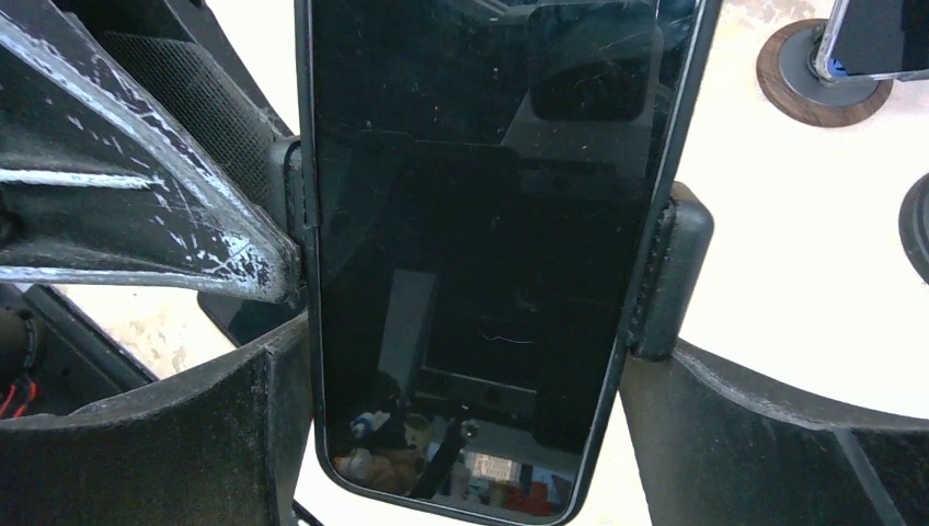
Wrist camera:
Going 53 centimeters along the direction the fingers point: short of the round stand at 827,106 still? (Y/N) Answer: N.
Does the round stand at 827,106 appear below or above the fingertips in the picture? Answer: Above.
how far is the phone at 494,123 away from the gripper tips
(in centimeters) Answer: 7.3
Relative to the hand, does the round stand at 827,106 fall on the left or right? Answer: right
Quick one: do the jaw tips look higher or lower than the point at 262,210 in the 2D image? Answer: Lower.
